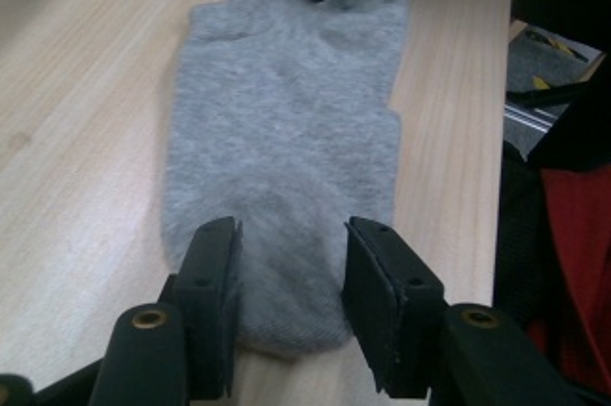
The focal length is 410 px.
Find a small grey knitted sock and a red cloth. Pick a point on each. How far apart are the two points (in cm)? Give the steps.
Small grey knitted sock: at (287, 128), depth ~ 12.6 cm
Red cloth: at (596, 342), depth ~ 18.6 cm
Gap in the image plane ~ 16.8 cm
Depth gap = 18.6 - 12.6 = 6.0 cm
Total distance = sqrt(gap in the image plane**2 + depth gap**2) = sqrt(16.8**2 + 6.0**2) = 17.8 cm
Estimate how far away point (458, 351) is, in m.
0.060
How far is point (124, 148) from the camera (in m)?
0.124
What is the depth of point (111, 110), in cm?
12.9
